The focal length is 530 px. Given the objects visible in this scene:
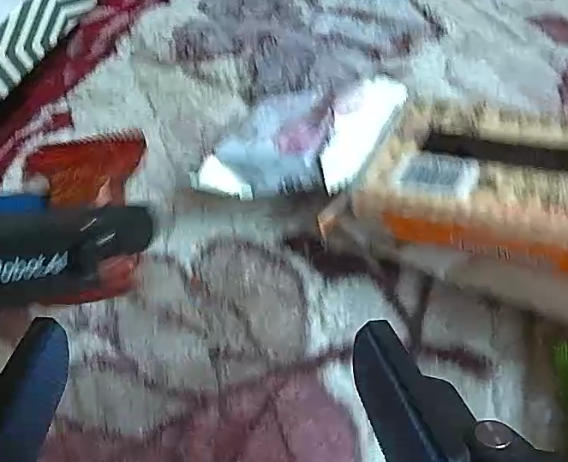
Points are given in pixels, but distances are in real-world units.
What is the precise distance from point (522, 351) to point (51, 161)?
23.4 cm

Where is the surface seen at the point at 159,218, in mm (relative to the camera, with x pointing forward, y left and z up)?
(221, 53, 5)

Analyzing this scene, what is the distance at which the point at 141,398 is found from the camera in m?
0.186

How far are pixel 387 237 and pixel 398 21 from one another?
0.137 meters

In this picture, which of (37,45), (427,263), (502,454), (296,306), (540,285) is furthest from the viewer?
(37,45)

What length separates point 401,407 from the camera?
91 millimetres

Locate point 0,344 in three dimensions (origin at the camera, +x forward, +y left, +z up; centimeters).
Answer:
(20.7, 12.4, -5.3)

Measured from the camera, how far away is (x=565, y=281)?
141mm

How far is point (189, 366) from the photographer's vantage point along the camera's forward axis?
19.1 cm

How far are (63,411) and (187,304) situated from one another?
66 mm

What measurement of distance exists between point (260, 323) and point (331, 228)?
45mm

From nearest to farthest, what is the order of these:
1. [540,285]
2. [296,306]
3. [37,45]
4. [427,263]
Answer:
[540,285] → [427,263] → [296,306] → [37,45]

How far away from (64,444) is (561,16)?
0.322 meters

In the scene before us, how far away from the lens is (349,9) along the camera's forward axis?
25.9cm

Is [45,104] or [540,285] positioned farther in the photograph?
[45,104]

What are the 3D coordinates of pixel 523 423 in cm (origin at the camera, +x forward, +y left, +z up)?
(16.2, -8.5, -6.8)

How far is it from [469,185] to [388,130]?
4.1 centimetres

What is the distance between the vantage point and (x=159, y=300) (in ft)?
0.668

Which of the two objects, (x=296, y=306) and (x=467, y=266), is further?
(x=296, y=306)

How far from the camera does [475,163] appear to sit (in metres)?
0.158

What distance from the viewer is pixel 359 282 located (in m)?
0.196

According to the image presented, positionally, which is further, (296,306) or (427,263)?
(296,306)

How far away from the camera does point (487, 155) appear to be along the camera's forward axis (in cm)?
15.9
